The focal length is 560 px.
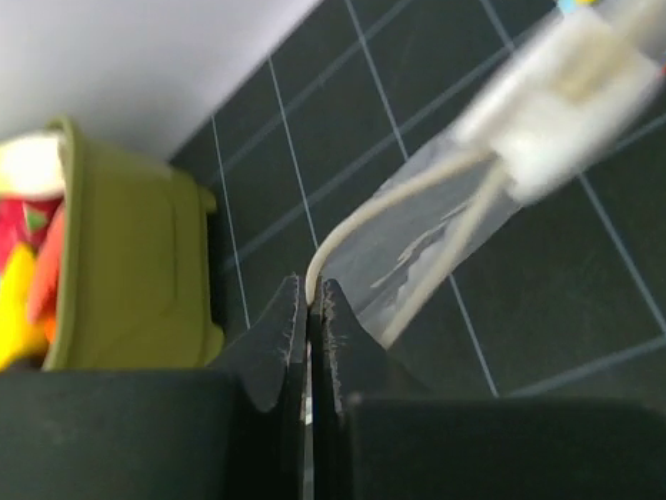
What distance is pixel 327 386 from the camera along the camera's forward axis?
0.081 metres

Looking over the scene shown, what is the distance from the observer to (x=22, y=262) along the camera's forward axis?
0.534 meters

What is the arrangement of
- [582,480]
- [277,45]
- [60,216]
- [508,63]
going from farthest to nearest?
[277,45], [60,216], [508,63], [582,480]

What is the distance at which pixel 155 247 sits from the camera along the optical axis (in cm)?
50.0

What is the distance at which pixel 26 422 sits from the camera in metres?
0.033

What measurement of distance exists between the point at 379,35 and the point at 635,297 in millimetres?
298

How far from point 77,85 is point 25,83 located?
5.2 cm

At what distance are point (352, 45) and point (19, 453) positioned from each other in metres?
0.507

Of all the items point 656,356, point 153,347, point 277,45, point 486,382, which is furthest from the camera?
point 277,45

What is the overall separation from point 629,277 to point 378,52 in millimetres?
276

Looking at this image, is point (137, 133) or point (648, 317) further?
point (137, 133)

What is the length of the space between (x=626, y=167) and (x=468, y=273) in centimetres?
11.5

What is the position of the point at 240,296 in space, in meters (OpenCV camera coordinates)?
(-0.089, 0.044, 0.541)

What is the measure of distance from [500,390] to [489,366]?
1.6 cm

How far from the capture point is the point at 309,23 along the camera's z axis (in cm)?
54.5

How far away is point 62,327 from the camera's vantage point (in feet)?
1.350

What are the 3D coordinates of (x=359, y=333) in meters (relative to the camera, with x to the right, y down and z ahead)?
(0.005, 0.016, 0.105)

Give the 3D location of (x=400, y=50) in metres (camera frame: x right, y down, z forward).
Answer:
(0.056, -0.164, 0.454)

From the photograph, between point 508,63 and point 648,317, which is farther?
point 508,63

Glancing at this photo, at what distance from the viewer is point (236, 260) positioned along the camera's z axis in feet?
1.821

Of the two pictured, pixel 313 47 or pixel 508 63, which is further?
pixel 313 47

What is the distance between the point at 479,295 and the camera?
14.51 inches

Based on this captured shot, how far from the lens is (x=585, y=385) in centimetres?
31.5
